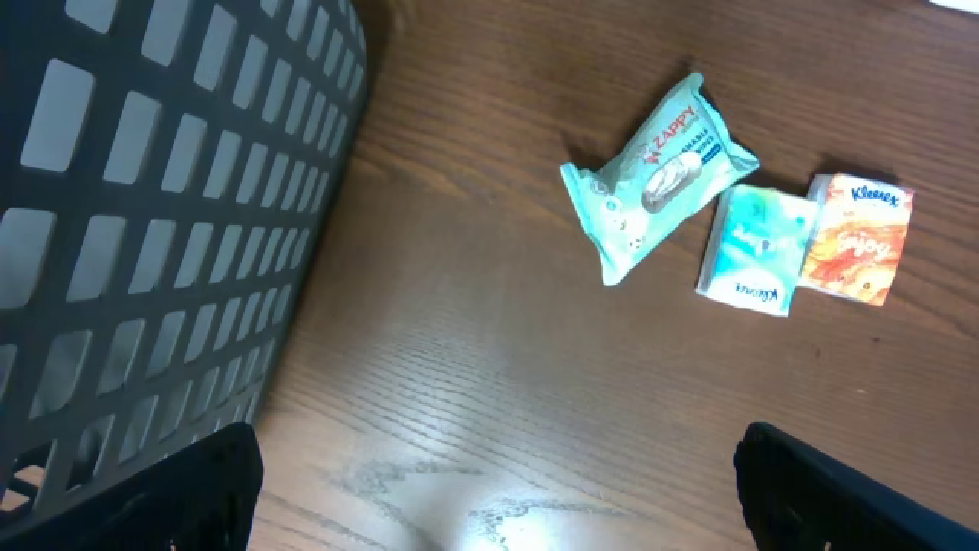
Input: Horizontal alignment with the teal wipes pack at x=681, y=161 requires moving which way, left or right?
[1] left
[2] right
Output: [2] right
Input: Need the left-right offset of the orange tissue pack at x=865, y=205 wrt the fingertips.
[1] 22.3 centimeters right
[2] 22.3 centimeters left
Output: [1] 22.3 centimeters right
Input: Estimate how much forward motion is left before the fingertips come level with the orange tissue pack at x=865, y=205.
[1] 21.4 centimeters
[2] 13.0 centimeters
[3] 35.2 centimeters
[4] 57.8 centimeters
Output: [1] 21.4 centimeters
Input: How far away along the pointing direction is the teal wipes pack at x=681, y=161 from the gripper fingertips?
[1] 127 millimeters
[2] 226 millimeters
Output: [2] 226 millimeters
